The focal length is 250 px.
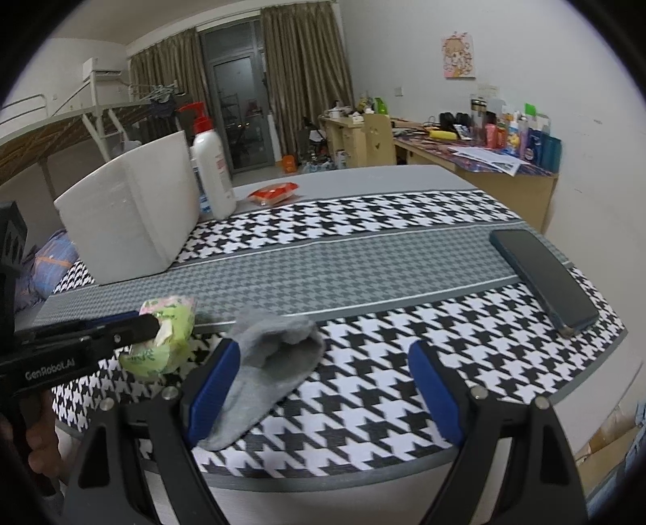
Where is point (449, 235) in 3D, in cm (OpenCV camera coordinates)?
(15.1, -4.7, 26.7)

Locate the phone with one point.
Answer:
(545, 279)

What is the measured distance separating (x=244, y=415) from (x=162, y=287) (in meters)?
0.198

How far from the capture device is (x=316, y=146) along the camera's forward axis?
2810 millimetres

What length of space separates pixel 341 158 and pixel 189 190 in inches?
90.47

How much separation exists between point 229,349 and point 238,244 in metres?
0.220

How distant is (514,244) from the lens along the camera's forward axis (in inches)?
8.59

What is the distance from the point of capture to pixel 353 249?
261 millimetres

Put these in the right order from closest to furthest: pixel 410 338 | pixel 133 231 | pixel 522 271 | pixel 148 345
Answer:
pixel 148 345 < pixel 410 338 < pixel 522 271 < pixel 133 231

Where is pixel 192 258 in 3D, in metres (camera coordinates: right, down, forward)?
(-0.169, -0.022, 0.289)

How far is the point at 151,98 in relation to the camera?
1710 millimetres

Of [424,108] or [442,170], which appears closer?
[442,170]

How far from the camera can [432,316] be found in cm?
18.0

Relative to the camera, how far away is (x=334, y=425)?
0.125 meters

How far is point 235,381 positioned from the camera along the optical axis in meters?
0.144

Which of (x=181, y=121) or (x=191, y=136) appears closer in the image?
(x=181, y=121)

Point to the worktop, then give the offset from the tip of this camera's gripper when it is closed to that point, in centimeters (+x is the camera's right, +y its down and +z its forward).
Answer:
(404, 283), offset (7.1, -2.9, 8.3)

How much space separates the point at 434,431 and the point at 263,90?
4085mm

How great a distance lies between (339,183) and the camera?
431mm
